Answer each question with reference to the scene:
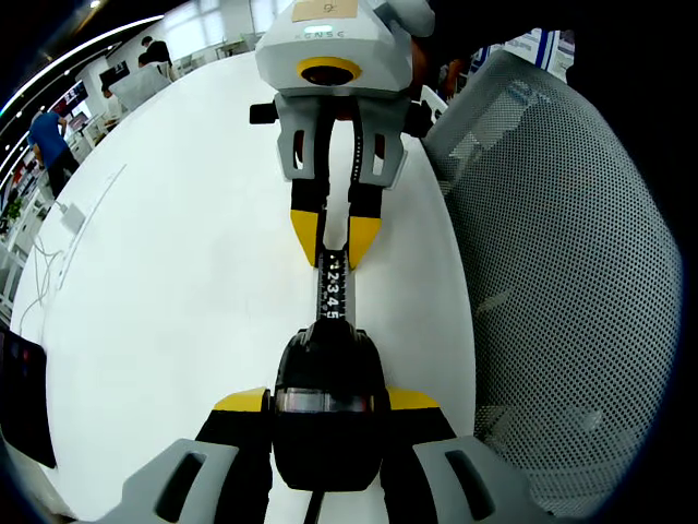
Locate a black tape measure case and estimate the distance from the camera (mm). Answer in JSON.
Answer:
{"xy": [325, 403], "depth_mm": 75}

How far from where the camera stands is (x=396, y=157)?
5.34 inches

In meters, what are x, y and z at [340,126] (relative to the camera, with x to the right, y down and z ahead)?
(0.006, -0.217, 0.290)

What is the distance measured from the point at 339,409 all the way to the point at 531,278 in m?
0.177

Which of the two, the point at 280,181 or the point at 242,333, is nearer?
the point at 242,333

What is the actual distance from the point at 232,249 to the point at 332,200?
0.106 metres

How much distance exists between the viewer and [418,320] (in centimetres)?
16.9

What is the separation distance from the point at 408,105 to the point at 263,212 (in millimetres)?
162

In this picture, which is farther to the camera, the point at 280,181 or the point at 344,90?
the point at 280,181

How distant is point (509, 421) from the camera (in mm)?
113

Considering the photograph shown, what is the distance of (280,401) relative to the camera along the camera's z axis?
0.081m

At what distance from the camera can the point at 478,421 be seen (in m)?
0.139

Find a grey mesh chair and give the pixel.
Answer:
[567,284]

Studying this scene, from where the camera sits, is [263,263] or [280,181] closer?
[263,263]

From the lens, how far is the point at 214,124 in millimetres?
319

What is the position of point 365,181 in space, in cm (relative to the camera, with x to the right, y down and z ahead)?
(1.9, -6.2, 14.7)

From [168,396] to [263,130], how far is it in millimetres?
357

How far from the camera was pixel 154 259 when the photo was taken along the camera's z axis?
19.3cm

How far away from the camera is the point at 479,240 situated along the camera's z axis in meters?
0.206
